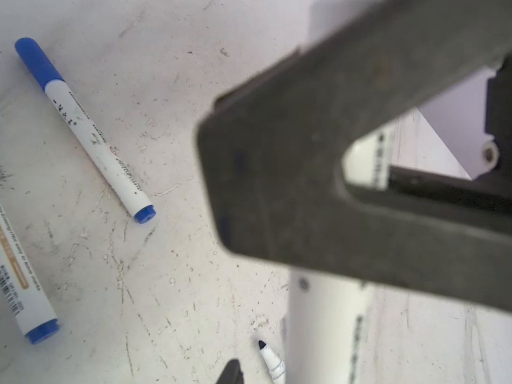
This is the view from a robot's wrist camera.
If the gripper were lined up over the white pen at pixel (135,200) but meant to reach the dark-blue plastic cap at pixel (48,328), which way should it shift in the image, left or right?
Left
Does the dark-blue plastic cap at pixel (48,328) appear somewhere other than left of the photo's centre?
No
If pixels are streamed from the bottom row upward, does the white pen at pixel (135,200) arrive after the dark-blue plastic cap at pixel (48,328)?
Yes
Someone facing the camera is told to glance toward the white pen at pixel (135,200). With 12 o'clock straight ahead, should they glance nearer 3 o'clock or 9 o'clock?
3 o'clock
